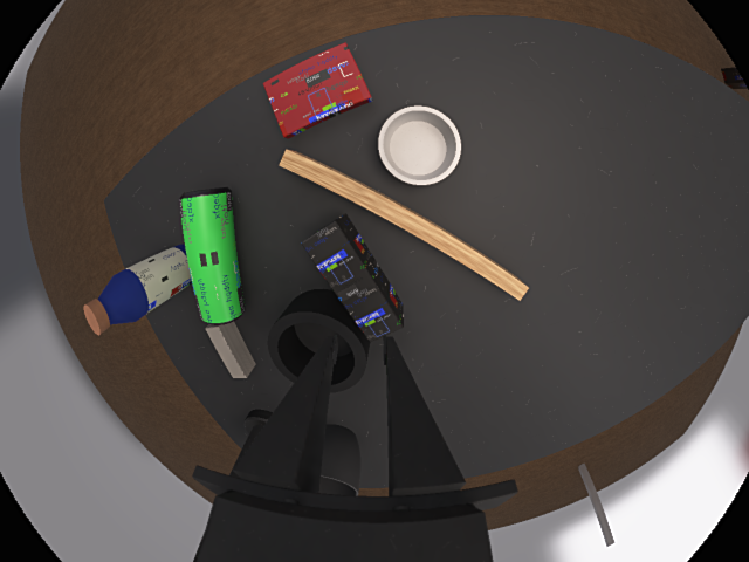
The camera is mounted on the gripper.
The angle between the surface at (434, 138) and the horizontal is 1°.
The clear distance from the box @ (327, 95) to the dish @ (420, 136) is 3 centimetres.
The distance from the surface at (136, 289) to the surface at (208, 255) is 8 centimetres.
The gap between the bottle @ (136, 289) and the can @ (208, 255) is 2 centimetres.
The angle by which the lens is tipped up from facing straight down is 23°.
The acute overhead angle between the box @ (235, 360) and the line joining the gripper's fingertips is 77°.
